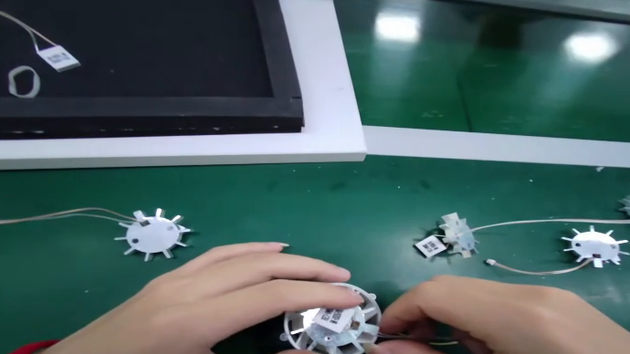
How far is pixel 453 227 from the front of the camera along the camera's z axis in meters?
0.18

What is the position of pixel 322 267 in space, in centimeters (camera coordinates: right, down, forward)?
(0.3, 5.9, 13.4)

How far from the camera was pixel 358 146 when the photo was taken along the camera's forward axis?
228 millimetres

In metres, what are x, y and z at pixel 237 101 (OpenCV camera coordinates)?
(-0.048, -0.061, 0.211)

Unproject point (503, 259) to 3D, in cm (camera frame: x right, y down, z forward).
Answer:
(13.9, 7.8, 18.3)

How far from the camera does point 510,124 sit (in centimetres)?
106.9

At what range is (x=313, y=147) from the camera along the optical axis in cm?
22.5

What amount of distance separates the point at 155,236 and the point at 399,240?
0.524 feet

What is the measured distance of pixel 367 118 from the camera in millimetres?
2156

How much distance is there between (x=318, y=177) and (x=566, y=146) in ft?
0.80

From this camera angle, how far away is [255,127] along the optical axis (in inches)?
8.60

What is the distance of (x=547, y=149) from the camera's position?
0.26m

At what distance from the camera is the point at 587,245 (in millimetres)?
182

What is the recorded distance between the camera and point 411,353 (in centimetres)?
9.7

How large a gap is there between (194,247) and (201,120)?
11.0 centimetres
